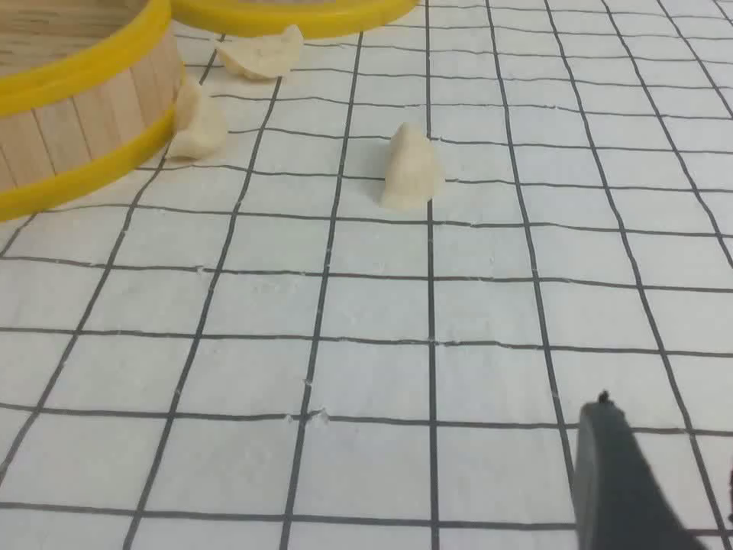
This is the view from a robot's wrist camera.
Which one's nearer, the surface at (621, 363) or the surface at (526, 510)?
The surface at (526, 510) is nearer.

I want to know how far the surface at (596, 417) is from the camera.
It's roughly 10.1 cm from the lens.

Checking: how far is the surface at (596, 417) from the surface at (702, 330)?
Somewhere around 21.8 cm.

